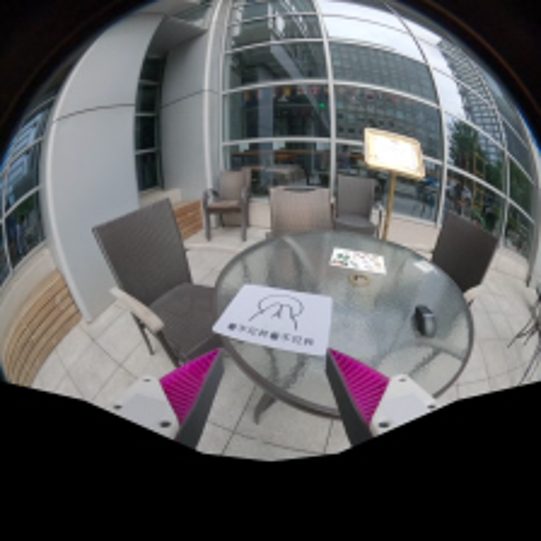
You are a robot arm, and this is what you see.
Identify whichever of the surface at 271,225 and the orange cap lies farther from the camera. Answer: The camera can't see the orange cap from here.
Can you tell if the mouse is more than 31 centimetres away from the camera? True or false? Answer: True.
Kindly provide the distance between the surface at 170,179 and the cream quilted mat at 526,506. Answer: This photo doesn't show any cream quilted mat.
Locate the smaller white card and estimate the distance from the camera (cm). Answer: 358,259, 78 centimetres
i need the depth for the stand Answer: The camera depth at the stand is 104 centimetres.
Distance of the white rectangular mat from the lens? Answer: The camera is separated from the white rectangular mat by 52 centimetres.
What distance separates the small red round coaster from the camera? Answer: I can't answer that: there isn't a small red round coaster in the photo.
